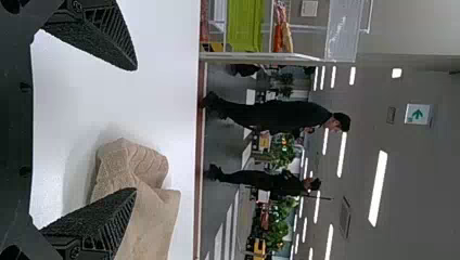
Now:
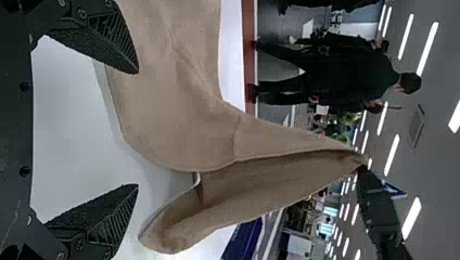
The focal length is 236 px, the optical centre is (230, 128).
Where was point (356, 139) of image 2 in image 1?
[296, 226]
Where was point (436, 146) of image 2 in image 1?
[363, 239]
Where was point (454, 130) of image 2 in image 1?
[373, 224]
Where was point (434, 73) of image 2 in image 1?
[351, 170]
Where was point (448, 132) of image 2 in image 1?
[369, 227]
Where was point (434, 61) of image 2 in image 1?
[349, 160]
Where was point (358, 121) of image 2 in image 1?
[297, 207]
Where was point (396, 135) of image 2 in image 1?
[330, 226]
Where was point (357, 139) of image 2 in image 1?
[297, 226]
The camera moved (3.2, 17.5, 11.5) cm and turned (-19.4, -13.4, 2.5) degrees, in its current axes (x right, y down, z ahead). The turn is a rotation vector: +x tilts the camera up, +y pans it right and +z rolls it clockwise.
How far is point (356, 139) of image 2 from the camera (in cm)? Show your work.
In image 1: (296, 226)
Lens distortion: small
Without the rotation = (296, 226) rotated by (19.4, 13.4, -2.5) degrees = (356, 142)
Disparity in y = 142 − 139 = 3 px, too small to triangulate
Estimated depth ≈ 739.8 cm
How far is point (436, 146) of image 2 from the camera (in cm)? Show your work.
In image 1: (363, 239)
Lens distortion: small
Without the rotation = (363, 239) rotated by (19.4, 13.4, -2.5) degrees = (433, 155)
Disparity in y = 155 − 146 = 9 px, too small to triangulate
Estimated depth ≈ 379.6 cm
